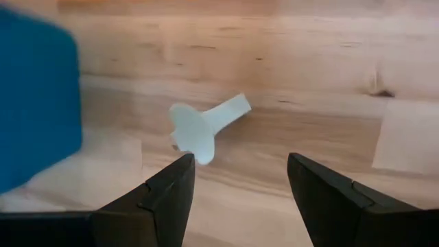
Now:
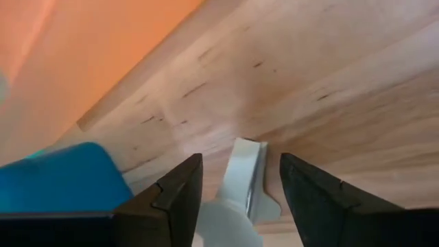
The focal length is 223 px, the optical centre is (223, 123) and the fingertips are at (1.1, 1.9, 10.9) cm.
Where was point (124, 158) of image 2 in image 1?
[94, 63]
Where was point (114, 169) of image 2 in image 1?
[75, 68]
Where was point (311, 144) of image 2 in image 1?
[260, 126]
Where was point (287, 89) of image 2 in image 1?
[267, 85]
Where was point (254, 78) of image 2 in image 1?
[250, 66]
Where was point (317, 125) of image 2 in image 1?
[269, 116]
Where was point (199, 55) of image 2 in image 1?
[222, 27]
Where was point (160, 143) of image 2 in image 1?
[145, 68]
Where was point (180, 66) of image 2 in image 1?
[203, 24]
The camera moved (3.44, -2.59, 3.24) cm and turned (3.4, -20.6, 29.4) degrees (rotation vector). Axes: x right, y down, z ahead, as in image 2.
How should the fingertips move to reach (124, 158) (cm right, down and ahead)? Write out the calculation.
In image 1: (94, 63)
Lens distortion: small
Corrected for the turn = (94, 63) rotated by (-3.4, 20.6, -29.4) degrees = (176, 126)
Parallax in x = 176 - 124 = 52 px
Pixels from centre = 176 - 223 = -47 px
Depth = (focal length × move right - pixels from centre × move ahead) / parallax = (223 × 3.44 - (-47) × 3.24) / 52 = (767.12 - (-152.28)) / 52 = 919.4 / 52 = 17.7 cm
Right of the camera = (x - centre x) × depth / focal length = (124 - 223) × 17.7 / 223 = -7.9 cm
Down from the camera = (y - centre y) × depth / focal length = (158 - 123) × 17.7 / 223 = 2.8 cm
From the fingertips = (right, down, depth) - fingertips = (-7.9, 2.8, 17.7) - (1.1, 1.9, 10.9) = (-9.0, 0.9, 6.8) cm
Is that point where the fingertips would close? no
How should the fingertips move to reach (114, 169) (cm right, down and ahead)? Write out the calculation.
In image 1: (75, 68)
Lens distortion: small
Corrected for the turn = (75, 68) rotated by (-3.4, 20.6, -29.4) degrees = (166, 137)
Parallax in x = 166 - 114 = 52 px
Pixels from centre = 166 - 223 = -57 px
Depth = (focal length × move right - pixels from centre × move ahead) / parallax = (223 × 3.44 - (-57) × 3.24) / 52 = (767.12 - (-184.68)) / 52 = 951.8 / 52 = 18.3 cm
Right of the camera ≈ -9.1 cm
Down from the camera ≈ 3.8 cm
From the fingertips = (right, down, depth) - fingertips = (-9.1, 3.8, 18.3) - (1.1, 1.9, 10.9) = (-10.2, 1.9, 7.4) cm
Is that point where the fingertips would close? no
